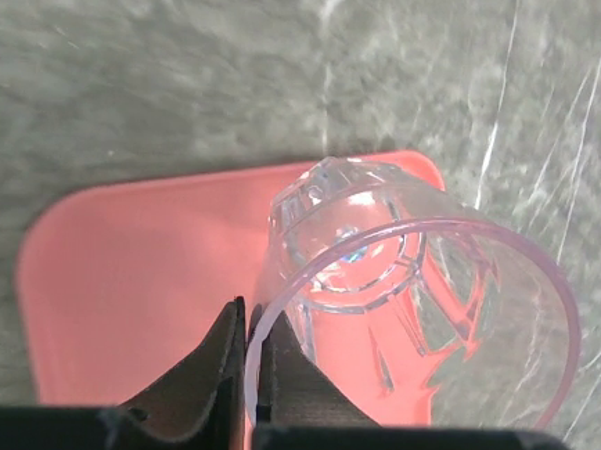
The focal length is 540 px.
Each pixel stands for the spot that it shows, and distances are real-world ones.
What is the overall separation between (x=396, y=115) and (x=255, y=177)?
92mm

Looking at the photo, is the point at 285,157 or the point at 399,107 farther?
the point at 399,107

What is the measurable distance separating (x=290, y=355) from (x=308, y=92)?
0.180 meters

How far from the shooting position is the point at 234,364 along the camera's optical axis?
99 mm

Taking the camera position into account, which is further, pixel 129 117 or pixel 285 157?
pixel 285 157

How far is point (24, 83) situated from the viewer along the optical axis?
7.63 inches

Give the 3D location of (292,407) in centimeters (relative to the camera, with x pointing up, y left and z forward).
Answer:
(-2.7, 0.1, 7.9)

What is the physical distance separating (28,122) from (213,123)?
74 millimetres

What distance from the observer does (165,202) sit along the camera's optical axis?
22.9 centimetres

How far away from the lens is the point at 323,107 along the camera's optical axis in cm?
26.7

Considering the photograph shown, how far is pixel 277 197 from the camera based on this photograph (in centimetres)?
25.7

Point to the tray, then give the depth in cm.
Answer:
(125, 291), 22.7 cm

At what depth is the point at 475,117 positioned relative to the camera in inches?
12.93

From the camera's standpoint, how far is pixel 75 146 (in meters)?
0.208

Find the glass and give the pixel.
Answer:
[416,291]

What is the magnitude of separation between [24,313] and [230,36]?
14.1cm

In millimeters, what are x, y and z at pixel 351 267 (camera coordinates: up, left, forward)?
(-18, -21, 229)

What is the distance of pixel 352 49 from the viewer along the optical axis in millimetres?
269

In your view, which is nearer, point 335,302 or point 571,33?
point 335,302
